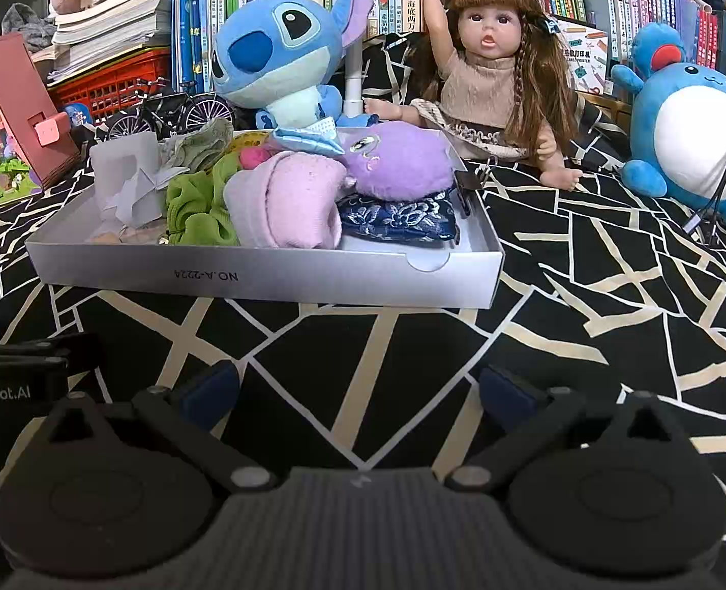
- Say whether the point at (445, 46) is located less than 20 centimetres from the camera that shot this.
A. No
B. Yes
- A
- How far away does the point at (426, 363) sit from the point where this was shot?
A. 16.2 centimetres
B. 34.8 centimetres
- A
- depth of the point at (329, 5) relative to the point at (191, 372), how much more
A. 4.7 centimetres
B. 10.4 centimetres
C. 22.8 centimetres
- C
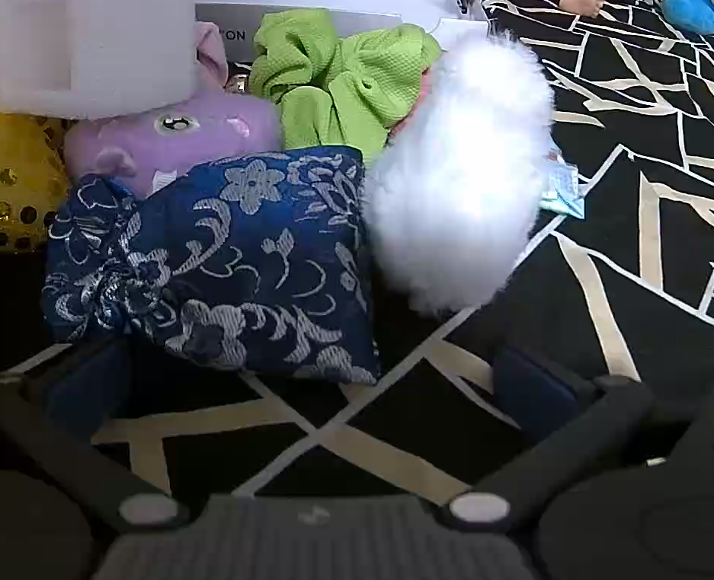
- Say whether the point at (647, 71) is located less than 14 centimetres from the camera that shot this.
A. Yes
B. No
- B
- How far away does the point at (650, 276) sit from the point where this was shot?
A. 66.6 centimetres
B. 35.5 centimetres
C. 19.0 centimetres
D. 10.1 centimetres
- C
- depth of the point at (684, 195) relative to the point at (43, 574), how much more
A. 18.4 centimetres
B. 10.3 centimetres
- A
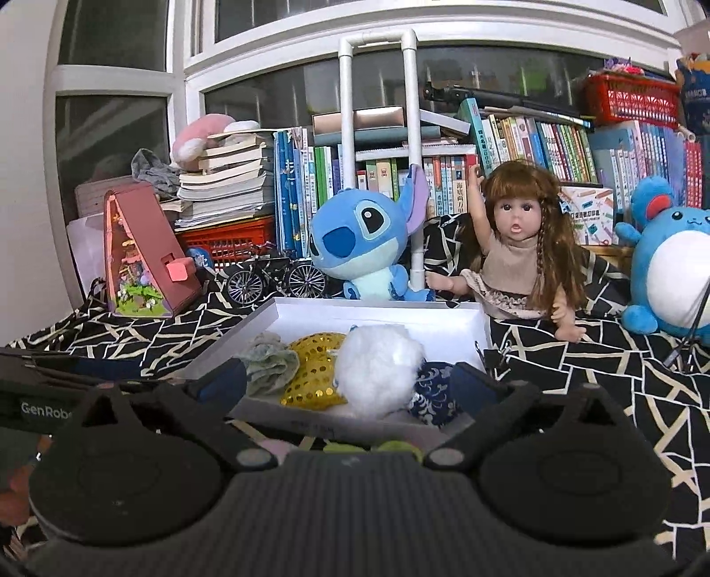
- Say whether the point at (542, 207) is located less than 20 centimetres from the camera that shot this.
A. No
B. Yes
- A
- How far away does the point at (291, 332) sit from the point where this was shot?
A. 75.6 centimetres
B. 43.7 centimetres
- B
